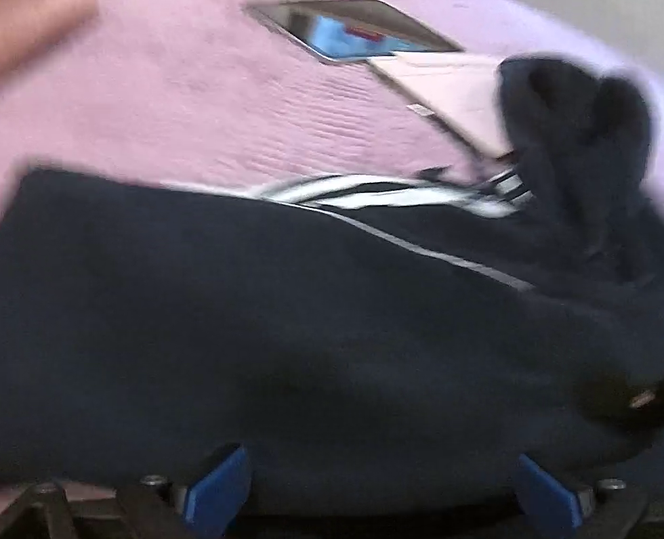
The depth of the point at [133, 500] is 8.5 centimetres.
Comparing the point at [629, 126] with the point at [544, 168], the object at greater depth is the point at [629, 126].
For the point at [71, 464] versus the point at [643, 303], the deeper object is the point at [643, 303].
